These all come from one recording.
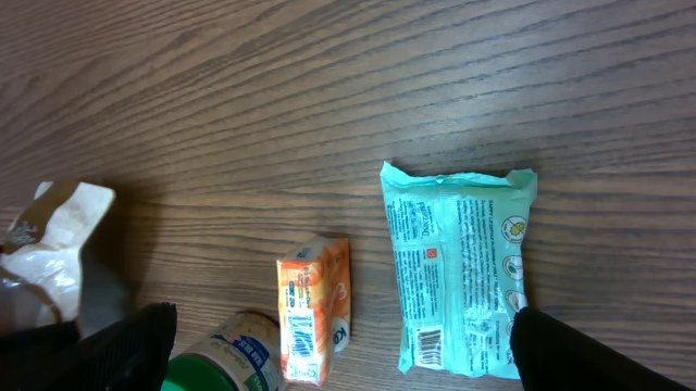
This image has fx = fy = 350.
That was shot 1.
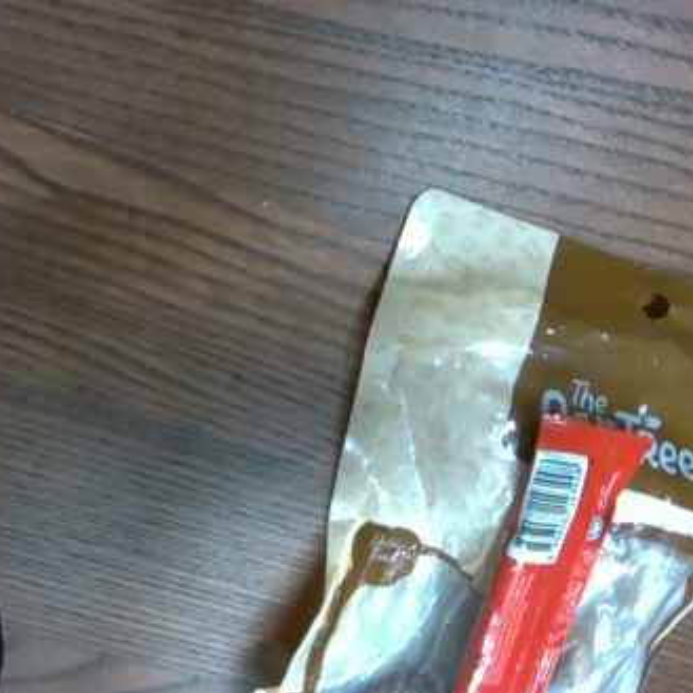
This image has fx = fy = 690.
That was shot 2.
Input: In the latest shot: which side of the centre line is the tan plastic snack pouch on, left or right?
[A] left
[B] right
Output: [B]
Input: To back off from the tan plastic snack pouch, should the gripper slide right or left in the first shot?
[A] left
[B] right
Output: [B]
